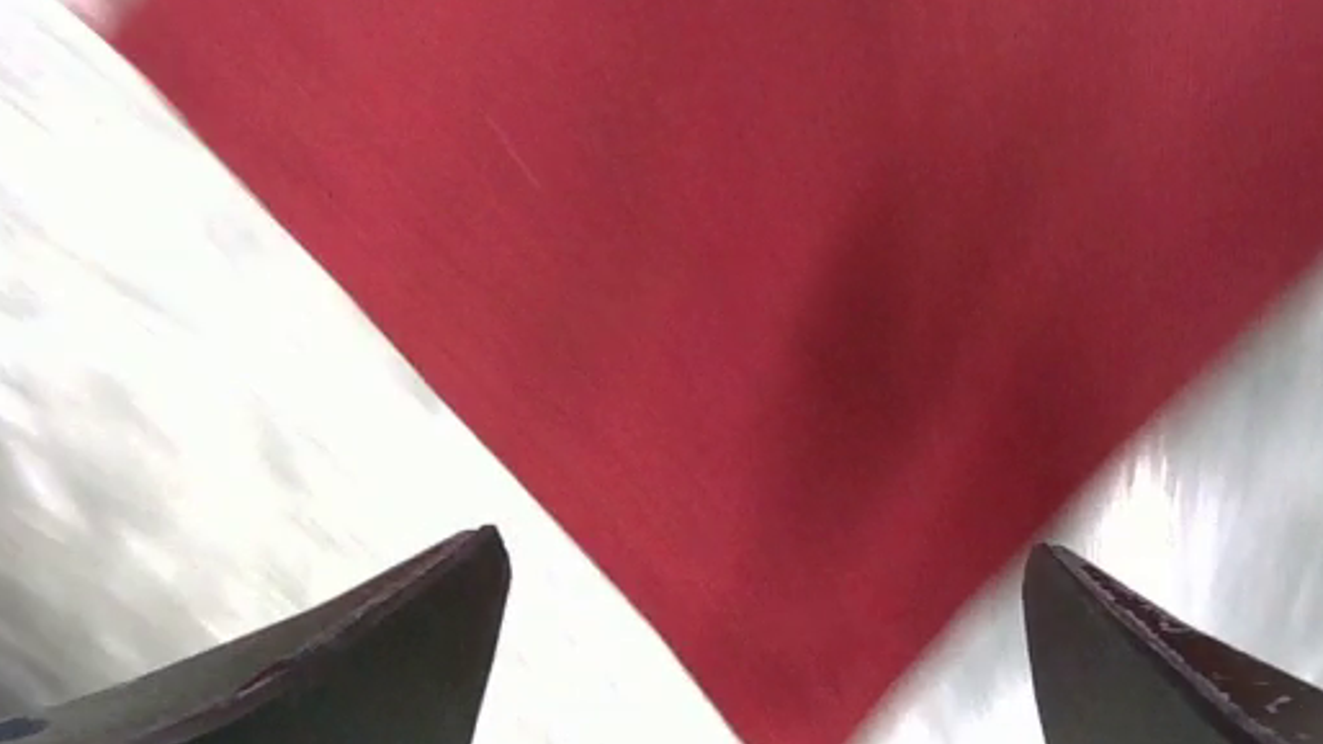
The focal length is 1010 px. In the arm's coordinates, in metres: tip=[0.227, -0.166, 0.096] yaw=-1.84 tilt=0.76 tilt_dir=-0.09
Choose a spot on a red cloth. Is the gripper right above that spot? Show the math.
Red cloth: at (801, 178)
Spot straight below the gripper: (845, 465)
Gap right in the picture ≈ -0.012 m
Gap up in the picture ≈ 0.066 m
Picture right, in the arm's axes = (cos(yaw), sin(yaw)) = (cos(-1.84), sin(-1.84)) = (-0.266, -0.964)
Picture up, in the arm's axes = (-sin(yaw), cos(yaw)) = (0.964, -0.266)
Move = gap right × picture right + gap up × picture up = -0.012 × (-0.266, -0.964) + 0.066 × (0.964, -0.266) = (0.067, -0.006) m
Target = tip + move = (0.227, -0.166) + (0.067, -0.006) = (0.294, -0.172) m
Length of the move = √(0.067² + (-0.006)²) = 0.067 m
Lined up (within 0.02 m)? 0.067 ≥ 0.02, so no
